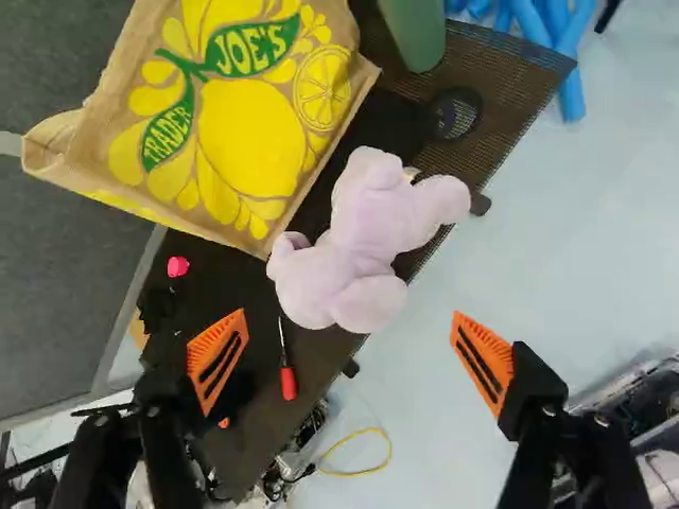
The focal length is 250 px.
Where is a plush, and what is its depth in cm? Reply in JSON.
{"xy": [341, 281], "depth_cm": 30.8}
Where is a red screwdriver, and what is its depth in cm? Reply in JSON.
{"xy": [289, 386], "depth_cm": 52.1}
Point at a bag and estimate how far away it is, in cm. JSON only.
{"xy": [223, 105], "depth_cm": 38.3}
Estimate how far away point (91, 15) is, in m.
0.396
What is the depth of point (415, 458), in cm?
106.5
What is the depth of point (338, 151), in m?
0.491
